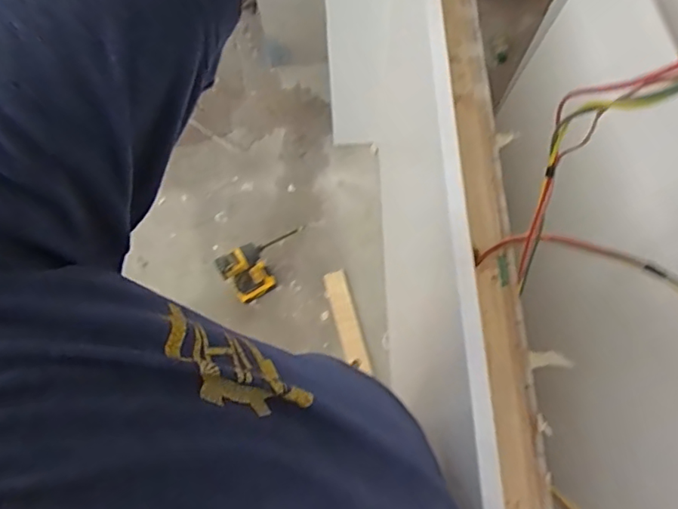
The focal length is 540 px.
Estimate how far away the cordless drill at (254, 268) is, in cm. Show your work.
Edges: (217, 270), (304, 227)
Real span ≈ 27.3 cm
Span in the image = √((304 - 217)² + (270 - 227)²) = 97 px
Distance = focal length × real span / span in the image = 540 × 27.3 / 97 = 152.0 cm
